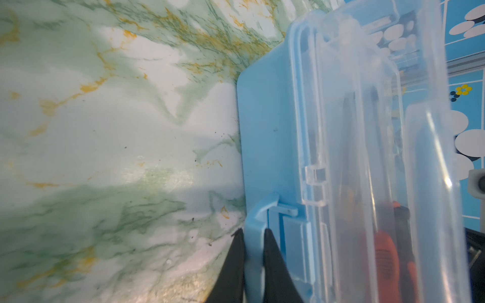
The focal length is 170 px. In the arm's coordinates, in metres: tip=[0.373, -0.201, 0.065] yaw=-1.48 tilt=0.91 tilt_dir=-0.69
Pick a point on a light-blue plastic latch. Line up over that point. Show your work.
Light-blue plastic latch: at (300, 266)
Where the gripper would land: (207, 217)
Gap right in the picture ≈ 0.022 m
Gap up in the picture ≈ -0.015 m
Picture right, in the arm's axes = (cos(yaw), sin(yaw)) = (cos(-1.48), sin(-1.48)) = (0.091, -0.996)
Picture up, in the arm's axes = (-sin(yaw), cos(yaw)) = (0.996, 0.091)
Move = gap right · picture right + gap up · picture up = 0.022 · (0.091, -0.996) + (-0.015) · (0.996, 0.091) = (-0.013, -0.023) m
Goal = tip + move = (0.373, -0.201) + (-0.013, -0.023) = (0.360, -0.224) m
Distance to move = √((-0.013)² + (-0.023)²) = 0.026 m
Lined up before moving (within 0.02 m)? 0.026 ≥ 0.02, so no
